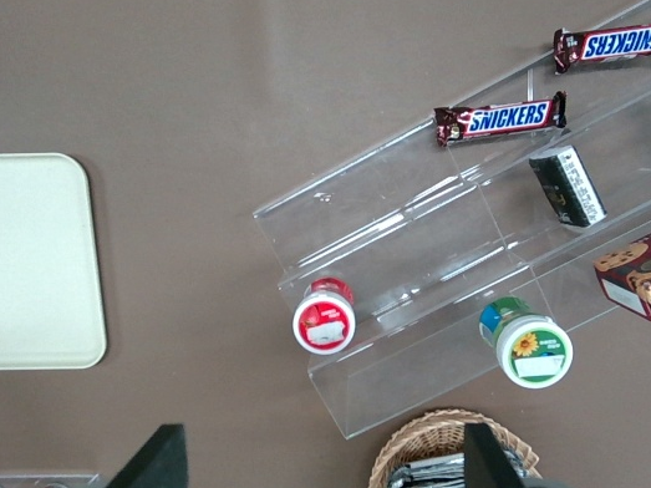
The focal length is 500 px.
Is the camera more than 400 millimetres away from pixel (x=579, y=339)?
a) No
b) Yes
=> b) Yes
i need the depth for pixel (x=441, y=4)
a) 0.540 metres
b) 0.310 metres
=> a) 0.540 metres
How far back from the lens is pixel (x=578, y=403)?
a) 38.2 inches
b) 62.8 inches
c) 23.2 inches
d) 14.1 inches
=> c) 23.2 inches
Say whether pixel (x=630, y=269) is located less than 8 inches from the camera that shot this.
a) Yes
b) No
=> b) No
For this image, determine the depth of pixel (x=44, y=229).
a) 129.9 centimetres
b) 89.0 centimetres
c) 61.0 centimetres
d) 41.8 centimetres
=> c) 61.0 centimetres
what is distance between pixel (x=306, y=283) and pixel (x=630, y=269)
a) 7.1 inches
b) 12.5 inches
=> b) 12.5 inches
